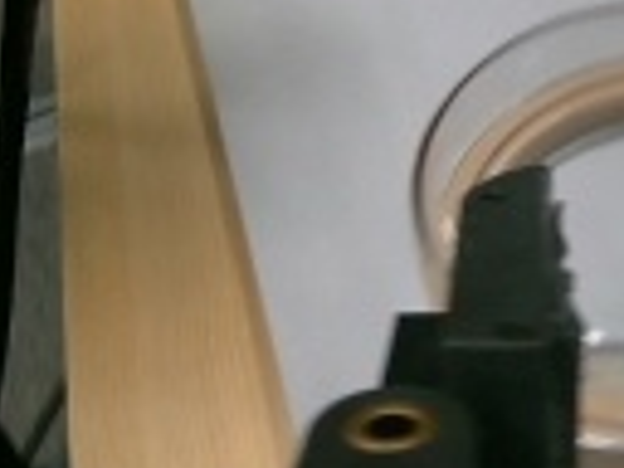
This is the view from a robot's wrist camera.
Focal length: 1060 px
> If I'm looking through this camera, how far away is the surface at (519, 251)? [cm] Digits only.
8.8
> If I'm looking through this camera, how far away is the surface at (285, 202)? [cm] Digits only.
32.0
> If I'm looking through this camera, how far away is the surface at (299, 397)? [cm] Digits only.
27.8
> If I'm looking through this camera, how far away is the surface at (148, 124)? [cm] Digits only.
38.1
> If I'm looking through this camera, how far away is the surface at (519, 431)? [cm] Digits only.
7.4
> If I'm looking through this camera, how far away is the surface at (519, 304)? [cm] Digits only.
8.0
